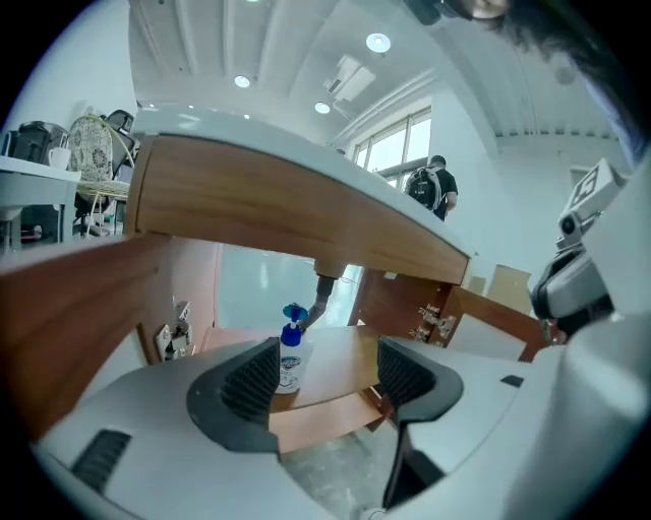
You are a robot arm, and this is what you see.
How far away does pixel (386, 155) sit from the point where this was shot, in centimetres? 378.3
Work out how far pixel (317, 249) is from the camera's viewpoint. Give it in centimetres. 13.4
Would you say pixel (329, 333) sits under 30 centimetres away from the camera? nope
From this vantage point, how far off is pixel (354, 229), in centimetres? 14.4
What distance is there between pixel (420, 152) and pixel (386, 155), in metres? 1.227
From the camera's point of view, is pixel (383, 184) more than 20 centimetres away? nope
